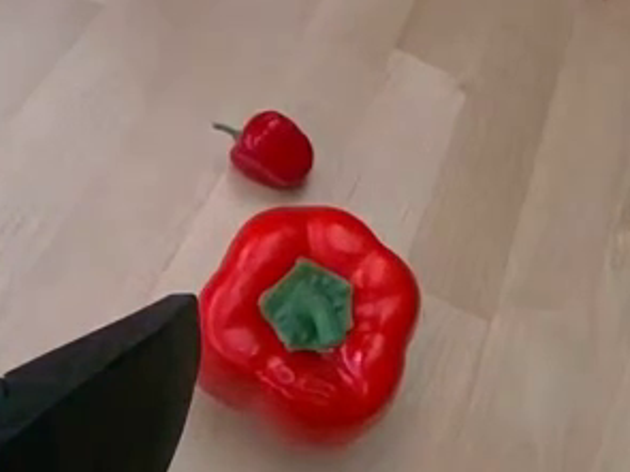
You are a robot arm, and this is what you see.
Do you know how wide the glossy red bell pepper is? (in cm)
6.7cm
